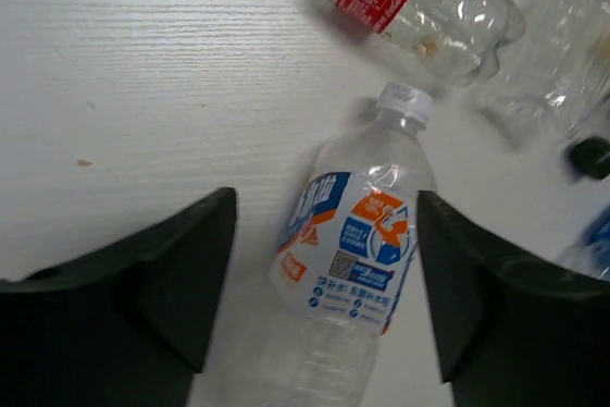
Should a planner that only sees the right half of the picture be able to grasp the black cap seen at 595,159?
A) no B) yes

B

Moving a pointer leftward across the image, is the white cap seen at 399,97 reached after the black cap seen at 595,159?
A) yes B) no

A

